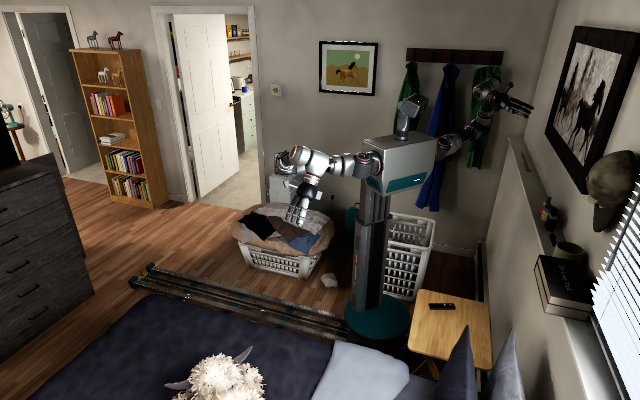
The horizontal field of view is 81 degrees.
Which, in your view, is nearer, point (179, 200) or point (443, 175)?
point (443, 175)

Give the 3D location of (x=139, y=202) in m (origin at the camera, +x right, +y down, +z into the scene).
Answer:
(-2.094, 0.029, 4.342)

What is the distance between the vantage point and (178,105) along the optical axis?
4.010 m

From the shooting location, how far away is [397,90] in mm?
3103

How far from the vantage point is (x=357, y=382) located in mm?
1568

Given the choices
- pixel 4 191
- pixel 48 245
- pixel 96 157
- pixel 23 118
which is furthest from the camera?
pixel 96 157

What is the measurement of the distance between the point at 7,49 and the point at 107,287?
342.7cm

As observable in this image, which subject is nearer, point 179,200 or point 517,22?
point 517,22

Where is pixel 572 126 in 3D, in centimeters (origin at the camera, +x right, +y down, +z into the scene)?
(117.4, -34.2, 174.0)

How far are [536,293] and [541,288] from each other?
0.350m

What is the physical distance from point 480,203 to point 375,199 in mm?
1559

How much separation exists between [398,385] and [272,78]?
2.762 metres

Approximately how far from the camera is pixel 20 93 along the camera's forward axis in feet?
15.287

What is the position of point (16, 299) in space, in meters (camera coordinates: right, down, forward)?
(-1.962, 0.643, 2.420)

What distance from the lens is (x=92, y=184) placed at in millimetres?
4921

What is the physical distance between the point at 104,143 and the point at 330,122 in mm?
2580

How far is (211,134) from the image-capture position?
4.565 meters

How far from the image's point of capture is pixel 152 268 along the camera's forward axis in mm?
3260

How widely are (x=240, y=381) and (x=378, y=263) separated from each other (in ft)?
3.876

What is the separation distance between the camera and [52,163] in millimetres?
3025

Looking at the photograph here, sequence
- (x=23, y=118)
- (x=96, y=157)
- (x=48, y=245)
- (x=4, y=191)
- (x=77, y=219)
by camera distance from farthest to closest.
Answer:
1. (x=96, y=157)
2. (x=23, y=118)
3. (x=77, y=219)
4. (x=48, y=245)
5. (x=4, y=191)

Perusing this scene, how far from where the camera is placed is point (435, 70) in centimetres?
294.1

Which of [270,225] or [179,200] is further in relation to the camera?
[179,200]
